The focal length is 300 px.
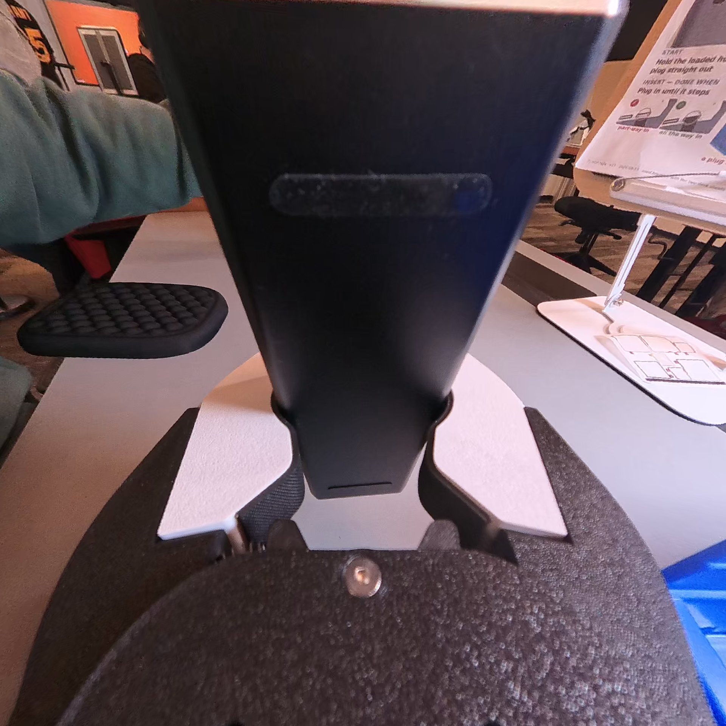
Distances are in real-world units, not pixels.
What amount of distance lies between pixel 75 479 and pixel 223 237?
0.247m

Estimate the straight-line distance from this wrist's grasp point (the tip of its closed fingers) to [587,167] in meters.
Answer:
0.376

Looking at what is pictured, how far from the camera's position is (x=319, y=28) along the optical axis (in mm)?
34

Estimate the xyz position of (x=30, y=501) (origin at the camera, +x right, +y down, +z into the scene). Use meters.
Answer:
(-0.208, 0.087, 0.190)

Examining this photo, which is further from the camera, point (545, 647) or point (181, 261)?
point (181, 261)

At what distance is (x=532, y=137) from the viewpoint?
0.042m

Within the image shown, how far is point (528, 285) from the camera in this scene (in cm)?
49.3

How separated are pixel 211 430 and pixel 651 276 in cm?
224.8

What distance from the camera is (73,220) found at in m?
0.309

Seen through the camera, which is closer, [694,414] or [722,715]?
[722,715]

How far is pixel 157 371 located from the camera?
286 millimetres

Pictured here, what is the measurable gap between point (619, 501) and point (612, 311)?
31.9 cm

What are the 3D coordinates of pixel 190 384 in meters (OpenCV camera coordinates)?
(-0.156, 0.020, 0.276)

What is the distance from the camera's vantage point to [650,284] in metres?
1.629

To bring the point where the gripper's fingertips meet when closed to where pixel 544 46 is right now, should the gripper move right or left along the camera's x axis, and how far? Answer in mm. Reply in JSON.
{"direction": "right", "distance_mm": 22}

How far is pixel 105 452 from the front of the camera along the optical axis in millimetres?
220

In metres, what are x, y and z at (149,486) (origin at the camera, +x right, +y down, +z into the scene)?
(-0.047, 0.027, 0.068)

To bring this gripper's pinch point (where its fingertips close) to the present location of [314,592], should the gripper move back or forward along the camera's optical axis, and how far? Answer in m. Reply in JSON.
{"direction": "back", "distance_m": 0.097}

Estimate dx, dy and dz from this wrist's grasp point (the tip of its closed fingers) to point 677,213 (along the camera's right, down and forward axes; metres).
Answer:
(0.293, -0.131, 0.139)

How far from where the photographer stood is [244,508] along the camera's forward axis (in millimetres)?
63

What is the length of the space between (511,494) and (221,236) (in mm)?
76

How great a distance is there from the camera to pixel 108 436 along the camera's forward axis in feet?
0.753

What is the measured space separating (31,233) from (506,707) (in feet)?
1.478

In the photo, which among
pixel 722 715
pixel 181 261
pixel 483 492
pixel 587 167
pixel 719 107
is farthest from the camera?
pixel 181 261

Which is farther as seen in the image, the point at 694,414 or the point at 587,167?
the point at 587,167

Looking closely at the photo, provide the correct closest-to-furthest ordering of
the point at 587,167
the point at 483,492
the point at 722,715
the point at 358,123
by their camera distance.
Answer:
1. the point at 358,123
2. the point at 483,492
3. the point at 722,715
4. the point at 587,167

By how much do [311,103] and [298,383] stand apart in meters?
0.055
